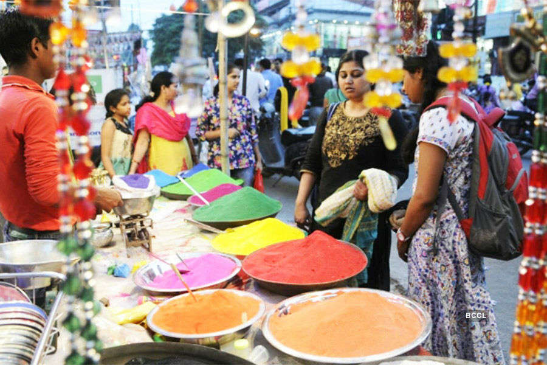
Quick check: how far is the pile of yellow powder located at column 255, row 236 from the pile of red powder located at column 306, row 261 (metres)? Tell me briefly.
Best guess: 0.44 m.
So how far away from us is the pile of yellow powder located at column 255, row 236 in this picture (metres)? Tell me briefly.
2.94 m or so.
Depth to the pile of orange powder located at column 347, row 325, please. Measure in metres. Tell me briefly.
2.14 m.
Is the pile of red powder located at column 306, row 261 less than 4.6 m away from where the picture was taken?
yes
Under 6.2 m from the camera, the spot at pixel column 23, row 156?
yes
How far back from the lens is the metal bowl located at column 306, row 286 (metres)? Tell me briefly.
2.39 m, roughly.
